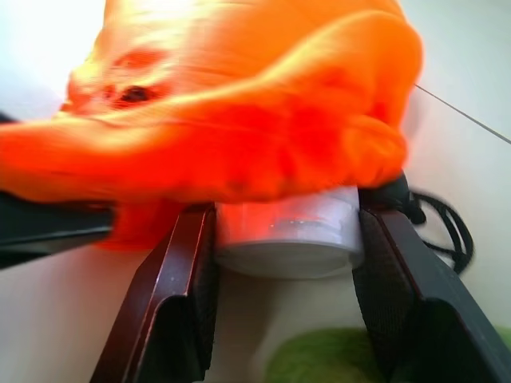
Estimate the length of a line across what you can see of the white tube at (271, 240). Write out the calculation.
Physical size ≈ 3.3 cm
Edge pixels: (219, 248), (360, 229)
Size in the image = √((360 − 219)² + (248 − 229)²) = 142 px
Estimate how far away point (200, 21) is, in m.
0.072
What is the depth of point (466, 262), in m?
0.092
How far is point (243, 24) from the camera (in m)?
0.070
